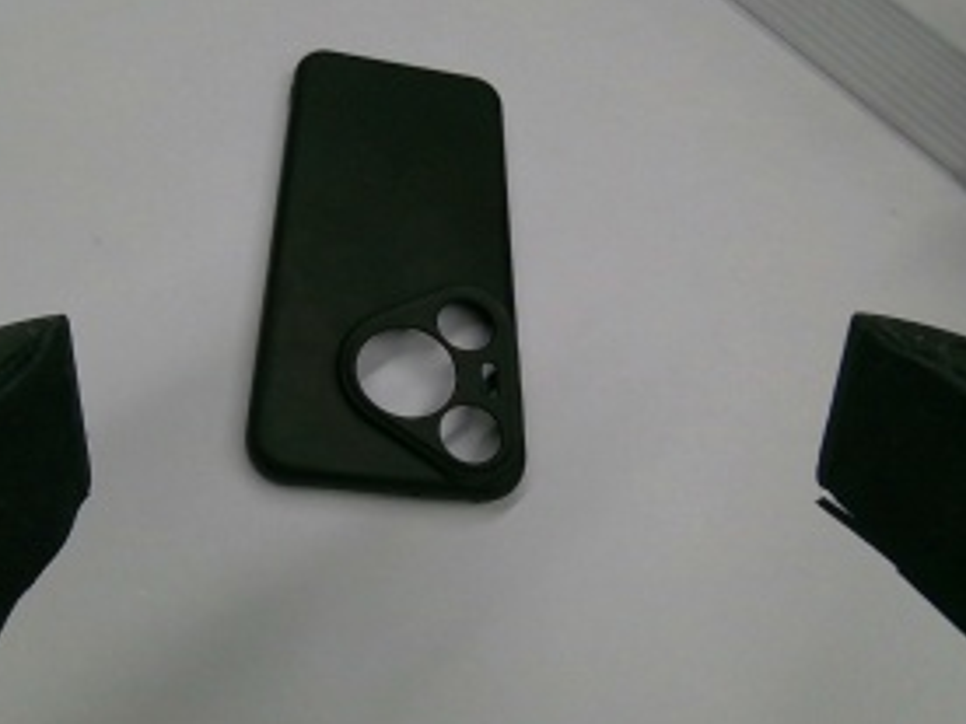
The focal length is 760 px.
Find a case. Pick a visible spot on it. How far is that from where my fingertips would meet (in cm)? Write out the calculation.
Where the fingertips would meet: at (470, 393), depth ~ 11.4 cm
Case: at (393, 253), depth ~ 23.8 cm
Ahead = object depth - fingertip depth = 23.8 - 11.4 = 12.4 cm
Right of the fingertips ~ -1.4 cm
Down from the fingertips ~ -3.6 cm
Total distance = sqrt(ahead**2 + right**2 + down**2) = sqrt(12.4**2 + (-1.4)**2 + (-3.6)**2) = 13.0 cm
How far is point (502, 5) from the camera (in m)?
0.33
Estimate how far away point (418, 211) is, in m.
0.25
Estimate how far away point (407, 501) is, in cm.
21.0
